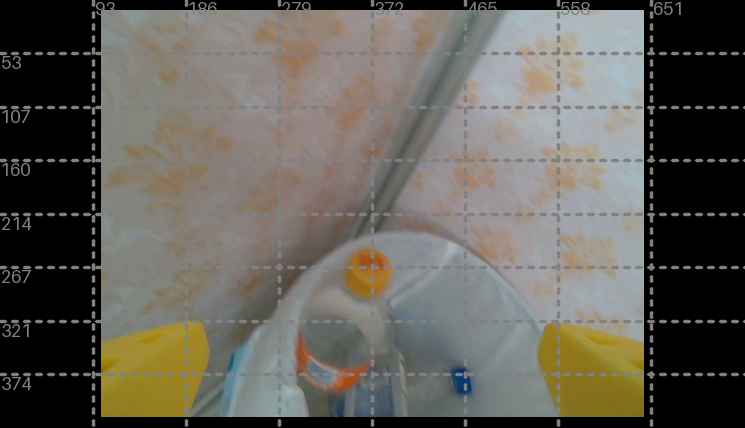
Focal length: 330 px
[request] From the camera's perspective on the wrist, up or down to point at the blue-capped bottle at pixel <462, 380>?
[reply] Down
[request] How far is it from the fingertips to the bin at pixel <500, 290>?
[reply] 31.1 cm
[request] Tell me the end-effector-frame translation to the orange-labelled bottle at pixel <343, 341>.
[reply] 2.3 cm to the left / 13.0 cm down / 12.1 cm forward
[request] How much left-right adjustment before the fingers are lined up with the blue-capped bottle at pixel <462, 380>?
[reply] 11.0 cm to the right
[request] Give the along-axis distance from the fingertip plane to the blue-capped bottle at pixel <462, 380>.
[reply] 20.7 cm
